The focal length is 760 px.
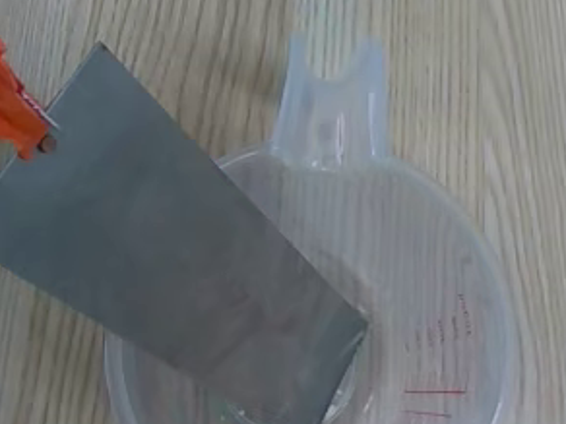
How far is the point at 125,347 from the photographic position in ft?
0.586

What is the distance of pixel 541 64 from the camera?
29.4cm

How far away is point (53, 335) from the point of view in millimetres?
259

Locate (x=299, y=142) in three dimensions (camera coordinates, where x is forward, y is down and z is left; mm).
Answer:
(198, -18, -4)

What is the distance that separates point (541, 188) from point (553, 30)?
2.73 inches

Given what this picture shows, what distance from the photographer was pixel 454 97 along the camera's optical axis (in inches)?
11.35

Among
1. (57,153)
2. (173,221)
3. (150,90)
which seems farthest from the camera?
(150,90)

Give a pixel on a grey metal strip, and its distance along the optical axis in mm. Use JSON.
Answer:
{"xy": [167, 246], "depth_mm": 179}

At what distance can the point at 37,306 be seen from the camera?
0.856 ft

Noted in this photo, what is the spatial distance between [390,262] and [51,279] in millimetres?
112

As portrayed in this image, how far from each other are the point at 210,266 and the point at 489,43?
0.541 feet

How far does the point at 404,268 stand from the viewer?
0.221 m

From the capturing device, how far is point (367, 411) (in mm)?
259

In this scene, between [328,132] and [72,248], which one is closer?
[72,248]

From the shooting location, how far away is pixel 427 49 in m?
0.292

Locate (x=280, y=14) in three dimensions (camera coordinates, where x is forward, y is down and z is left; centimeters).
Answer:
(29.2, -7.7, 0.1)

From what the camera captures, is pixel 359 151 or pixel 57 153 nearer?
pixel 57 153

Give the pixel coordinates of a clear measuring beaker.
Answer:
[481, 328]

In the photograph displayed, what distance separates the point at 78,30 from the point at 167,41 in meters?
0.033
